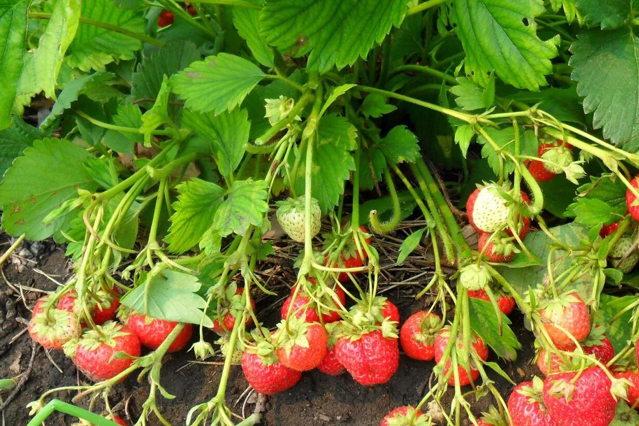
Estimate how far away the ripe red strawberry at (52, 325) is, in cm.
49.7
